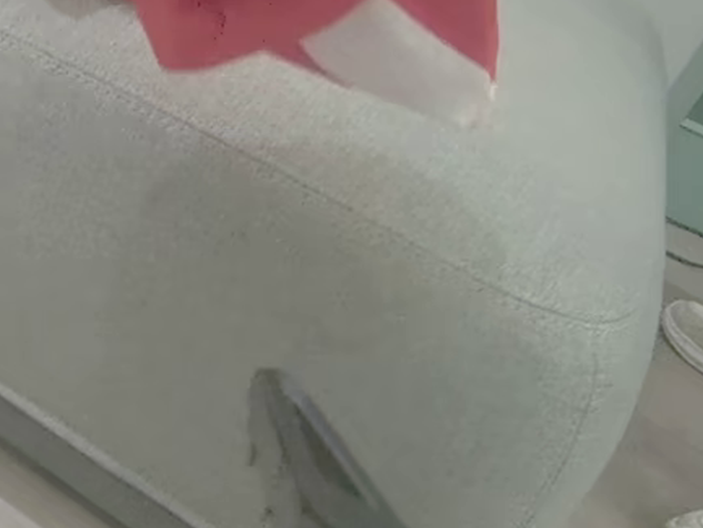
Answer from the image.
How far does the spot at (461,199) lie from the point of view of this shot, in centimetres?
about 44.4 centimetres
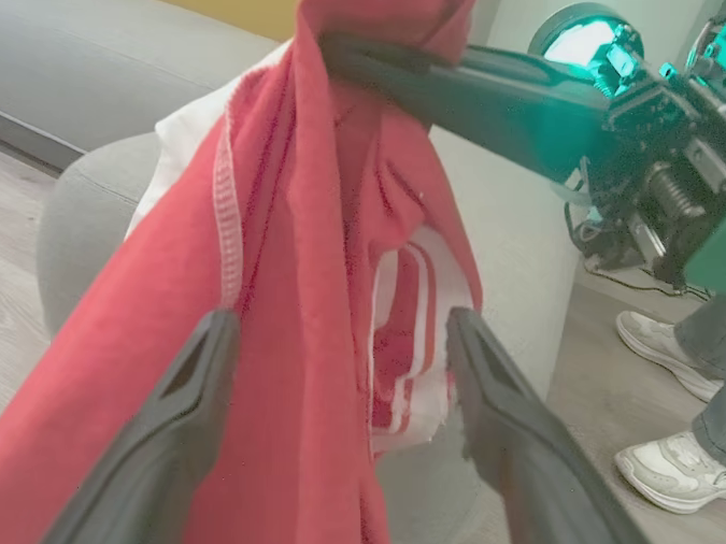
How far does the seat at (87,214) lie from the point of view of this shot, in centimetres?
about 56.3 centimetres
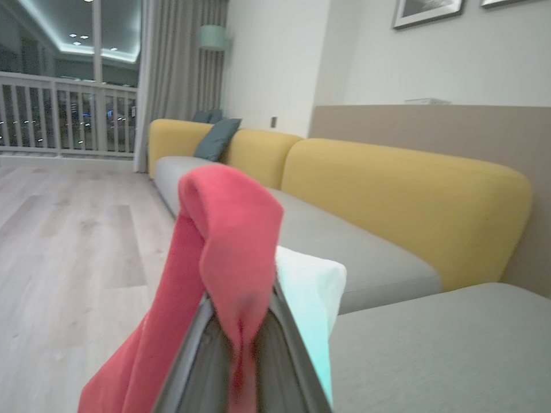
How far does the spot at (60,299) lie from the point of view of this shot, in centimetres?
about 103.0 centimetres
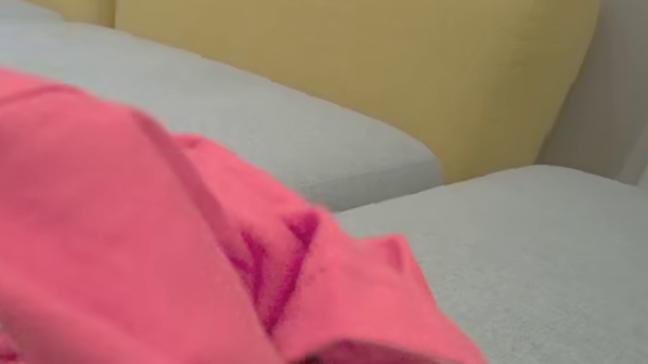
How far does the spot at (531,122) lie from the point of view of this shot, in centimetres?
about 106.9 centimetres
